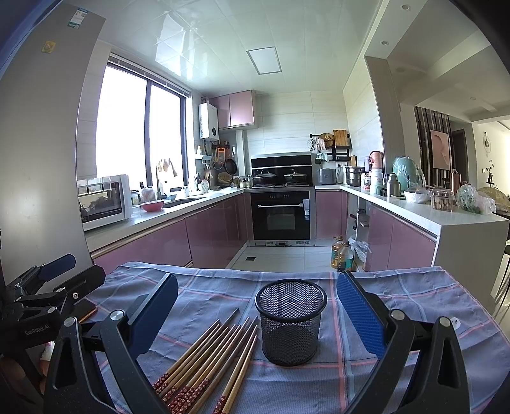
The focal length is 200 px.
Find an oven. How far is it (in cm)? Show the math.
Location: (282, 211)
Edges: (250, 217), (314, 216)
Size in the image = sqrt((314 - 250)^2 + (217 - 216)^2) = 64 px
Actual size: about 83.0 cm
Distance = focal length * actual size / size in the image = 200 * 83.0 / 64 = 259.4 cm
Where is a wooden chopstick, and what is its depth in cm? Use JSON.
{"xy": [254, 326], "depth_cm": 29.5}
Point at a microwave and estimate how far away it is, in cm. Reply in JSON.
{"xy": [105, 197], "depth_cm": 76.3}
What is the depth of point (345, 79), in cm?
194.0
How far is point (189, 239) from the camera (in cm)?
128.5
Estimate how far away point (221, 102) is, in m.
2.56
